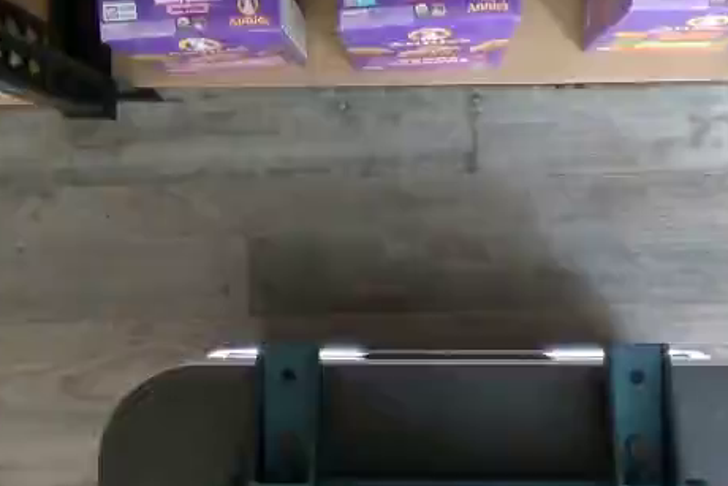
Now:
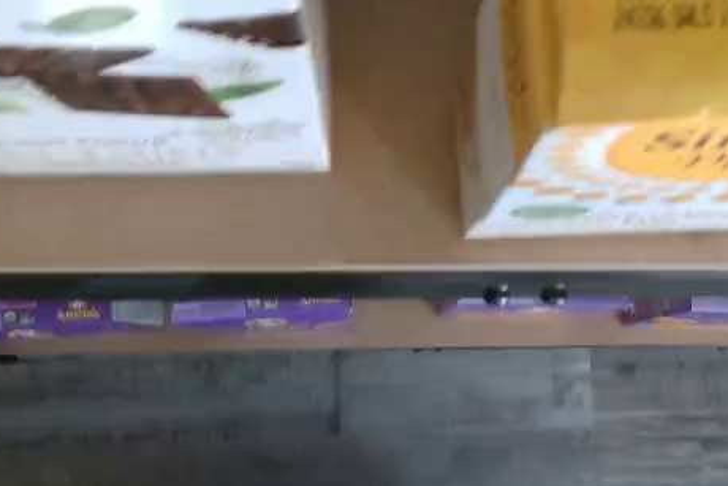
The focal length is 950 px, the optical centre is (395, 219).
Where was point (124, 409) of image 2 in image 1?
[266, 146]
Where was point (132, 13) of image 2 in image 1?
out of view
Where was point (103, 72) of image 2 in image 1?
out of view
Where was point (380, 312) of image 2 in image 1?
[523, 46]
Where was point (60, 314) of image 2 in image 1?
[232, 19]
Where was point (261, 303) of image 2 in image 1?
[429, 8]
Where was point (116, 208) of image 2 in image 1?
out of view
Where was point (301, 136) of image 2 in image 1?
out of view
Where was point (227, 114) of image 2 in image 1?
out of view
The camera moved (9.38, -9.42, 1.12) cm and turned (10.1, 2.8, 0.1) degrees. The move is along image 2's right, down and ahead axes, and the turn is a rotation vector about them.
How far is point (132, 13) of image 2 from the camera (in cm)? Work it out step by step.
Match in image 1: out of view, so can't triangulate
Depth by eye ≈ 15.9 cm
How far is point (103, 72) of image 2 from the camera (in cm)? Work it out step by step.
Match in image 1: out of view, so can't triangulate
Depth by eye ≈ 18.8 cm
